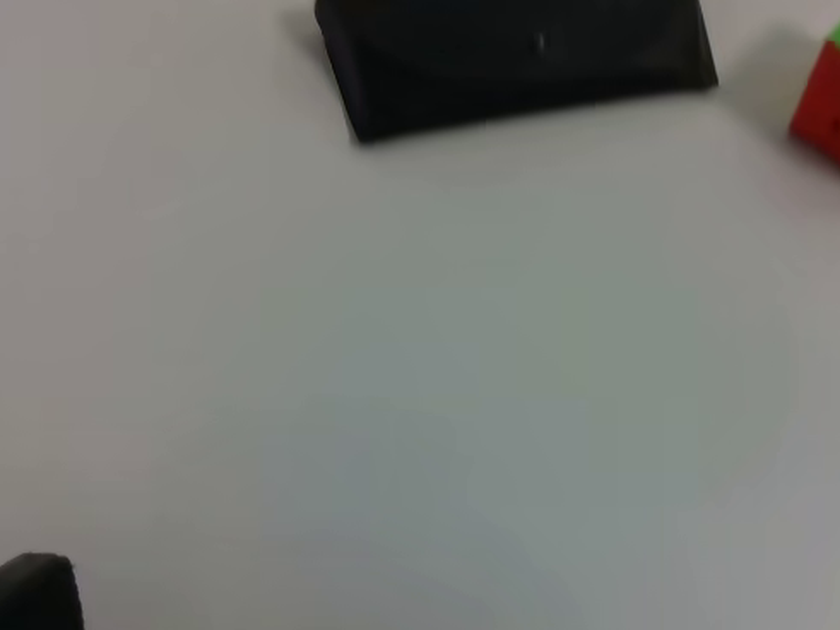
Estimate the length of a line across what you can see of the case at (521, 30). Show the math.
True size ≈ 14.8 cm
Endpoints: (331, 61), (699, 2)
Apparent size = √((699 - 331)² + (61 - 2)²) = 373 px
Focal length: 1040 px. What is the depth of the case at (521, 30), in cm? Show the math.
Depth = focal length · true size / apparent size = 1040 · 14.8 / 373 = 41.3 cm
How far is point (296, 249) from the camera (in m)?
0.39
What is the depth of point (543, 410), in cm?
36.2
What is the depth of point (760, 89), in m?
0.42
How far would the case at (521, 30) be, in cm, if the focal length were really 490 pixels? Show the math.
Depth = focal length · true size / apparent size = 490 · 14.8 / 373 = 19.4 cm
